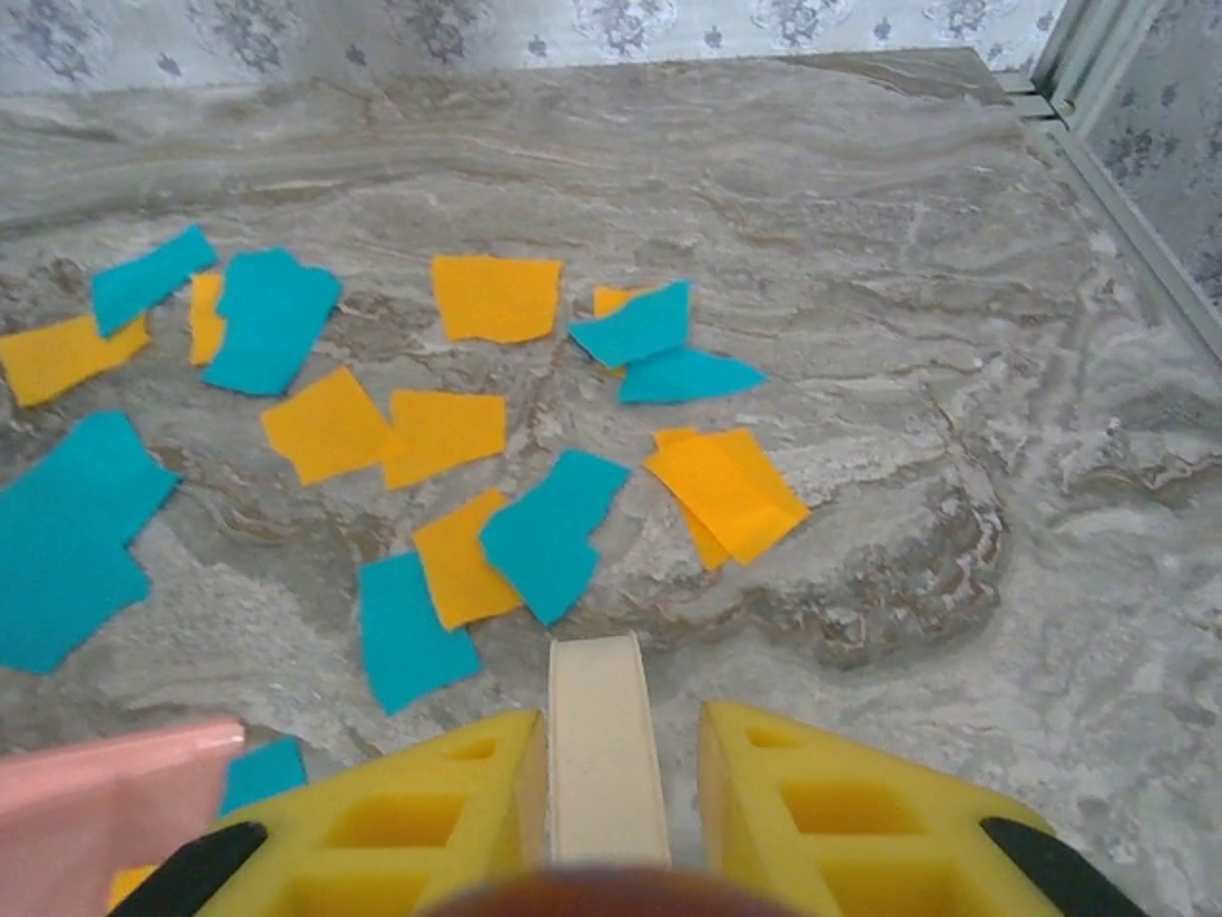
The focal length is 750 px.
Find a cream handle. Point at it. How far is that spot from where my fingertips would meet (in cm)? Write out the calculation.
Where the fingertips would meet: pixel (621, 741), depth ≈ 9.3 cm
Cream handle: pixel (602, 726), depth ≈ 9.6 cm
Ahead = object depth - fingertip depth = 9.6 - 9.3 = 0.3 cm
Right of the fingertips ≈ -0.2 cm
Down from the fingertips ≈ -0.1 cm
Distance = √(ahead² + right² + down²) = √(0.3² + (-0.2)² + (-0.1)²) = 0.4 cm
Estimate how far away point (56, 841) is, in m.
0.237
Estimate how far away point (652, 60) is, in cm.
49.8
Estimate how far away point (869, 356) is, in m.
0.355
